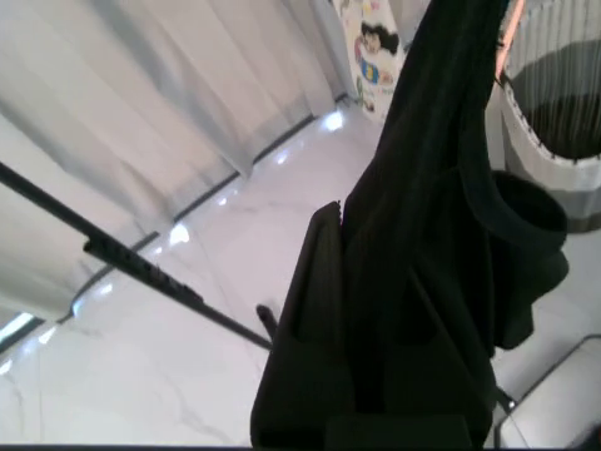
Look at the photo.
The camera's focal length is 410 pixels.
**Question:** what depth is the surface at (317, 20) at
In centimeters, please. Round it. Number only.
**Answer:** 139

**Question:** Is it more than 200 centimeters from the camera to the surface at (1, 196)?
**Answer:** no

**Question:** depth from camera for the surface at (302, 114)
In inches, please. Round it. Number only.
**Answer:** 66

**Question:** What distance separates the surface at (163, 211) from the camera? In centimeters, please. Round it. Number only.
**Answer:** 163

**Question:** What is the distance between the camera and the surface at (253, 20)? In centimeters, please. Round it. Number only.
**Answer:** 136

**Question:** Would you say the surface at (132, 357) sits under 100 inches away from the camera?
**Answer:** yes

